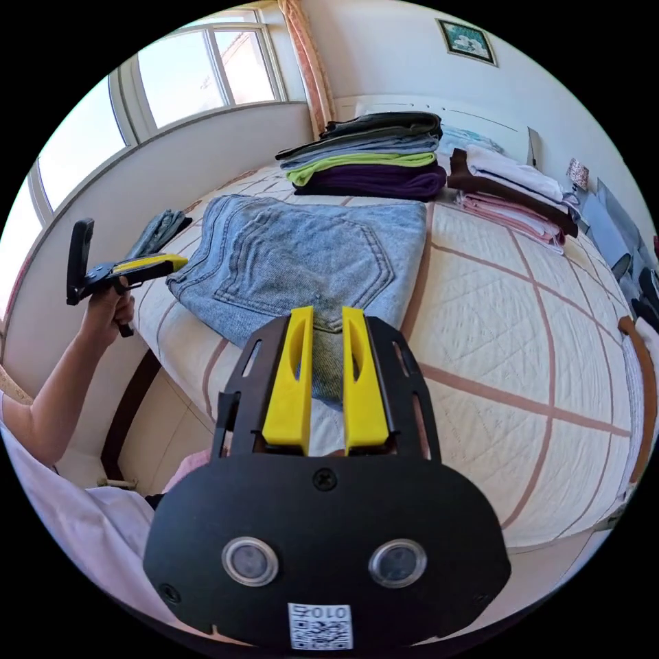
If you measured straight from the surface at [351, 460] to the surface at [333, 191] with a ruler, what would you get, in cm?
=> The distance is about 56.0 cm.
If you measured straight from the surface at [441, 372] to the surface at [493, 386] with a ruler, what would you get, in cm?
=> The distance is about 6.1 cm.
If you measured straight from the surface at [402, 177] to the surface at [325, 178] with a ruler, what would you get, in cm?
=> The distance is about 19.8 cm.
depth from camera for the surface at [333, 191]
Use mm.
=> I'd estimate 425 mm.
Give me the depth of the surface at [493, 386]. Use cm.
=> Close to 14.9 cm.
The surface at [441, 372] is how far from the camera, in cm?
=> Around 16.7 cm.
